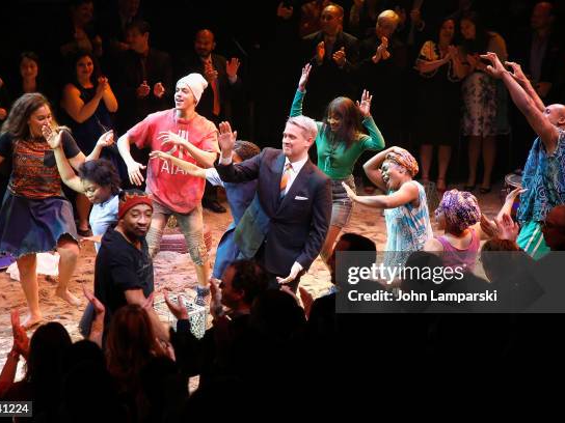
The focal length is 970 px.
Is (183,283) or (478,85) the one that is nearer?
(183,283)

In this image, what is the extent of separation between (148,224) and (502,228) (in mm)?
2060

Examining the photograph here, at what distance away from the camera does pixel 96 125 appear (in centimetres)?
916

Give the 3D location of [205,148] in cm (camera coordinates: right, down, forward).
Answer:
(-57, -46, 713)

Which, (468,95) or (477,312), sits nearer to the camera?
(477,312)

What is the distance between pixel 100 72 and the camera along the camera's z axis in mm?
8938

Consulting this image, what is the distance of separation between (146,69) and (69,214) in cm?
286

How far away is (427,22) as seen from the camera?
10.9 metres

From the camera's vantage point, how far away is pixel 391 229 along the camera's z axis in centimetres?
649

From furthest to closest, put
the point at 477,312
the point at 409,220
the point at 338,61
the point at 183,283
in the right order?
the point at 338,61 > the point at 183,283 > the point at 409,220 > the point at 477,312

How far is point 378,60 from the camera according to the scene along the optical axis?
33.6ft

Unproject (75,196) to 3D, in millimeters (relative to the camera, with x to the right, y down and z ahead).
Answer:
(-2066, -150, 9655)

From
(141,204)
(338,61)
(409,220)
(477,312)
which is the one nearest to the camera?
(477,312)

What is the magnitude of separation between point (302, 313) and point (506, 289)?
3.66ft

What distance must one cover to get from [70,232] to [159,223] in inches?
26.3

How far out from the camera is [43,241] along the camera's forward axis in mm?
6856

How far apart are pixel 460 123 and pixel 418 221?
5.00 metres

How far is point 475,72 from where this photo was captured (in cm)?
1074

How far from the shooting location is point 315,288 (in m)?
8.00

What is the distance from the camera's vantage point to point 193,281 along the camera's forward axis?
27.1ft

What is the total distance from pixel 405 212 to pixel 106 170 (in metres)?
1.97

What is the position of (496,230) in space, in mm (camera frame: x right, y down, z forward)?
(1266, 113, 5724)

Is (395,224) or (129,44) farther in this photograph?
(129,44)
